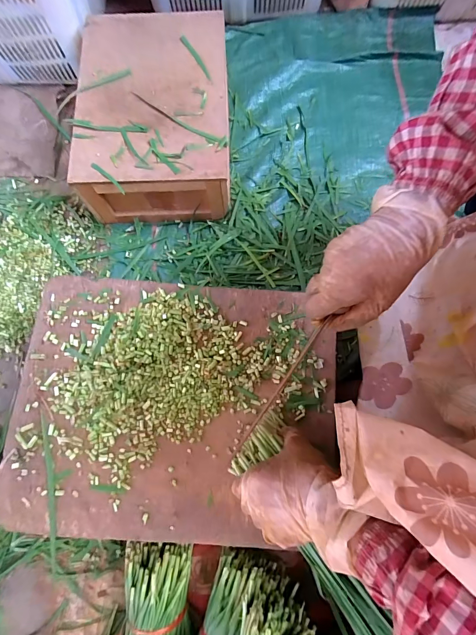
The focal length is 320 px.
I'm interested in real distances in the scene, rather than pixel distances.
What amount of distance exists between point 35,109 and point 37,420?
2.374 ft

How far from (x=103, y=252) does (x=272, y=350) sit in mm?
420

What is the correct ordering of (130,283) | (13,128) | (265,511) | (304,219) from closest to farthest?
(265,511) → (130,283) → (304,219) → (13,128)

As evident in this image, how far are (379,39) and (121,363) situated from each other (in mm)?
938

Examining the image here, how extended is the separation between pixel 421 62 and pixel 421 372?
78.8 centimetres

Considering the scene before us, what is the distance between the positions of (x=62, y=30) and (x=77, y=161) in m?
0.358

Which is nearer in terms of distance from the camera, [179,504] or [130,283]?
[179,504]

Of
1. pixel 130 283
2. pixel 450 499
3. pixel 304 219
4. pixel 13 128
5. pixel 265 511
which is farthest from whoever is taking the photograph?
pixel 13 128

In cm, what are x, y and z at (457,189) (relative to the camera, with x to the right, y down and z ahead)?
(17.0, -10.0, 24.7)

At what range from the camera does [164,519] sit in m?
0.392

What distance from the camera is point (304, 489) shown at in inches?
11.43

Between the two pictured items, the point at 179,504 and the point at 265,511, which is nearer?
the point at 265,511

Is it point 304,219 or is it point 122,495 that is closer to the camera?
point 122,495

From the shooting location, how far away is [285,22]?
792mm

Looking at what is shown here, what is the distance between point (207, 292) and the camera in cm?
46.4

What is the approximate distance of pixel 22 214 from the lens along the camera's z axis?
0.667m

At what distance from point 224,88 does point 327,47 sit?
0.403 meters

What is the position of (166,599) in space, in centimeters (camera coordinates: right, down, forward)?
(-9.5, 37.1, 42.3)

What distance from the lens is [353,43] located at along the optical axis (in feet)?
2.474

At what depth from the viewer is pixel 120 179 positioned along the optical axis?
53.1 centimetres

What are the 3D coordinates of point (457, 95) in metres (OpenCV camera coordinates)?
(0.172, -0.174, 0.249)

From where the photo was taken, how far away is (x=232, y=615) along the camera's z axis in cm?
42.0

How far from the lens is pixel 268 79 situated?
2.435ft
